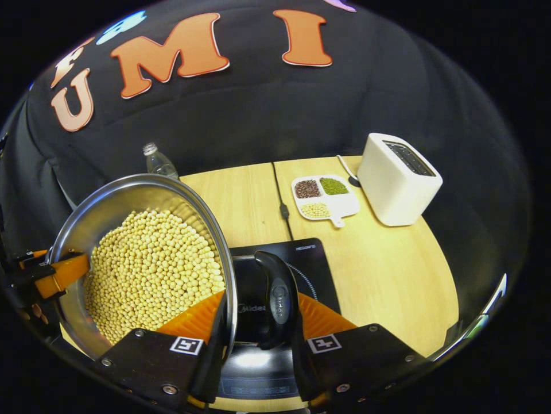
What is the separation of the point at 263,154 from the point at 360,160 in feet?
1.214

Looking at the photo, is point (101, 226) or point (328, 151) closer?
point (101, 226)

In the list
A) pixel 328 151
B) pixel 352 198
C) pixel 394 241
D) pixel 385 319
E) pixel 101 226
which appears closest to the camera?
pixel 101 226

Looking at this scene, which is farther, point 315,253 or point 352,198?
point 352,198

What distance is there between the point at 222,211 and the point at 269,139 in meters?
0.348

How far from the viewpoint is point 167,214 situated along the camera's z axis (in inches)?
7.49

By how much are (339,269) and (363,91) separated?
2.024ft

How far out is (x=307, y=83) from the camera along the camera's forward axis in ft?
1.413

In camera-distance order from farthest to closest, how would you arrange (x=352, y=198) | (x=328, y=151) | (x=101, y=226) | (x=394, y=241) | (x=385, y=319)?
(x=328, y=151) → (x=352, y=198) → (x=394, y=241) → (x=385, y=319) → (x=101, y=226)

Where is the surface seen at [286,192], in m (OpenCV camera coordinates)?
(0.029, -0.043, 0.496)

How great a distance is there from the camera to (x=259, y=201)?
472 millimetres

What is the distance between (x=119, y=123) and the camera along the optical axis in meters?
0.421

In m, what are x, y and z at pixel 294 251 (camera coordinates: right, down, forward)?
(0.035, 0.088, 0.313)

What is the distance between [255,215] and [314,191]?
174 millimetres

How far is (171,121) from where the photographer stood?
0.487m

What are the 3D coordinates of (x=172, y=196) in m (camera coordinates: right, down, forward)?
(-0.106, -0.013, 0.168)

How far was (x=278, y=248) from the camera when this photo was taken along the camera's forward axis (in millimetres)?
318

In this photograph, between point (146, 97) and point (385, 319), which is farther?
point (146, 97)

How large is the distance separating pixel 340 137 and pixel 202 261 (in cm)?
67.4

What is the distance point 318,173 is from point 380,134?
0.240 meters

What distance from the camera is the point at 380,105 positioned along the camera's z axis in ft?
1.602

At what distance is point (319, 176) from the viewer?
52.4 cm

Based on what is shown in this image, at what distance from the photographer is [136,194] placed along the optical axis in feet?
0.571
